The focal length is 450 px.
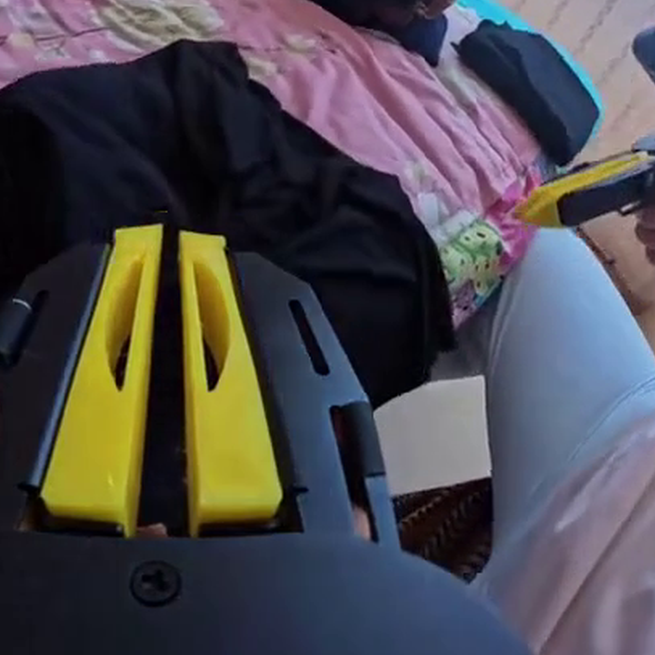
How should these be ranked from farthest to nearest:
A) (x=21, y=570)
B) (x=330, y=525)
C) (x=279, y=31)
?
1. (x=279, y=31)
2. (x=330, y=525)
3. (x=21, y=570)

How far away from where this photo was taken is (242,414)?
7.9cm

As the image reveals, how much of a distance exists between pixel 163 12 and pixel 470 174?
18.49 inches

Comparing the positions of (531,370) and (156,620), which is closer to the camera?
(156,620)

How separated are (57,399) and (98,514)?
2.2cm

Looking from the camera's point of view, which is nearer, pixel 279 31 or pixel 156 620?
pixel 156 620

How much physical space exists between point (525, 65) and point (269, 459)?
874 millimetres

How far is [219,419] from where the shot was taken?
0.08 metres

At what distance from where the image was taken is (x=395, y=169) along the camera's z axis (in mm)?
511

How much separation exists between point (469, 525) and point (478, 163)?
0.44 meters

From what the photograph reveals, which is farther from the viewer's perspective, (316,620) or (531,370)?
(531,370)

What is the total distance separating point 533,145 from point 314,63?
41.2 cm

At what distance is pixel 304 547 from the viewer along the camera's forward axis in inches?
2.36

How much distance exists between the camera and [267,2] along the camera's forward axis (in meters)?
0.58

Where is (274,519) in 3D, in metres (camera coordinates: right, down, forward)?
(-0.007, 0.030, 0.070)

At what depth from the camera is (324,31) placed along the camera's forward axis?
587 mm

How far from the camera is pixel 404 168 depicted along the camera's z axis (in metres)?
0.52

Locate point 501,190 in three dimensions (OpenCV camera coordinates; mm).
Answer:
(247, -173, 606)

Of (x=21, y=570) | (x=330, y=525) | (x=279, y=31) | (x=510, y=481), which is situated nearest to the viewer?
(x=21, y=570)

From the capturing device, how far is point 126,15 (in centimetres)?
45.7

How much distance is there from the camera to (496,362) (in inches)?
21.20

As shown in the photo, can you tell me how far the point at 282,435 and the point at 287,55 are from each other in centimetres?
57.7

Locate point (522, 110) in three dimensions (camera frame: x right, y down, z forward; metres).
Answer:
(0.359, -0.344, 0.718)
